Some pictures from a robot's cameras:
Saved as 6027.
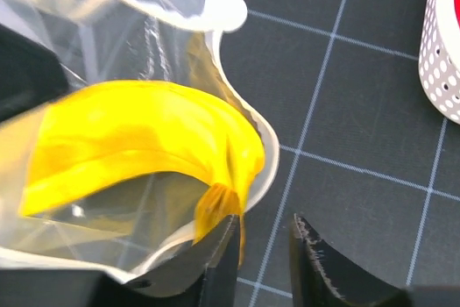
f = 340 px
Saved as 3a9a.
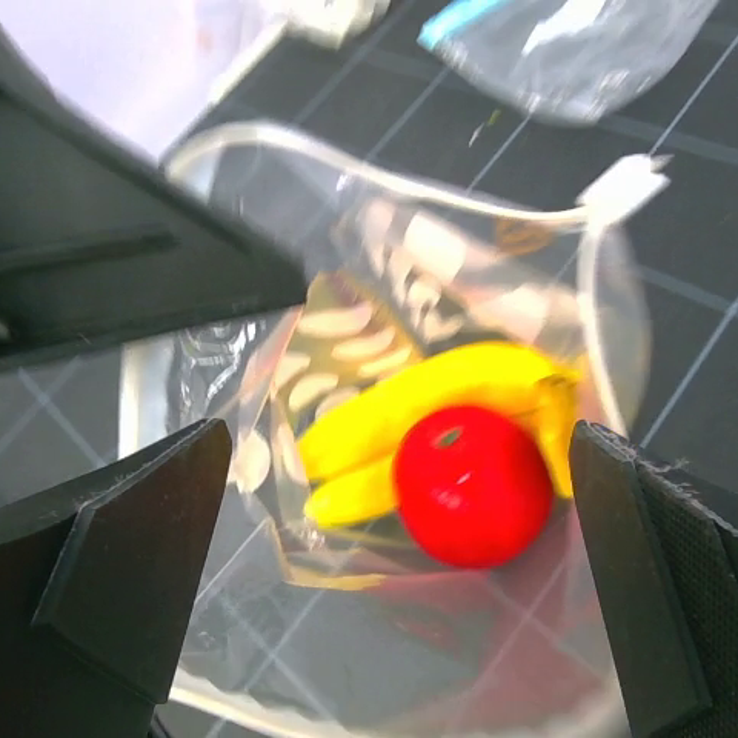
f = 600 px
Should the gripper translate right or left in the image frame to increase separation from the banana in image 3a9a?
left
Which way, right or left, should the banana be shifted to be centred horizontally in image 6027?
right
